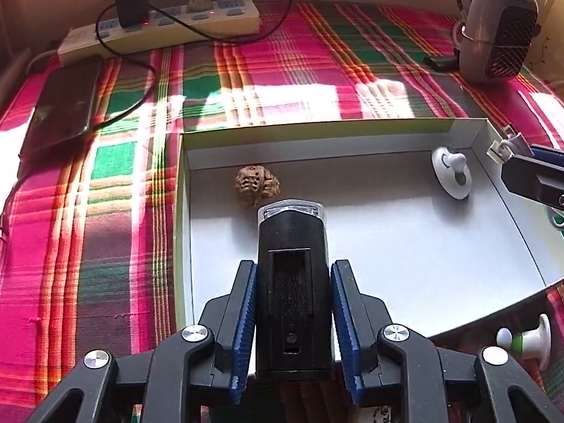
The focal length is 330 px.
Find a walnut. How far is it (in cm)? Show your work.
Position in the image: (255, 183)
Endpoints: (237, 193), (273, 175)
Size in pixels = sqrt((273 - 237)^2 + (193 - 175)^2) = 40 px
Actual size ≈ 2.4 cm
Distance from the camera = focal length * actual size / size in pixels = 330 * 2.4 / 40 = 19.8 cm
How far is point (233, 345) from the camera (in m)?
0.075
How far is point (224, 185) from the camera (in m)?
0.219
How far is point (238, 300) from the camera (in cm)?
9.3
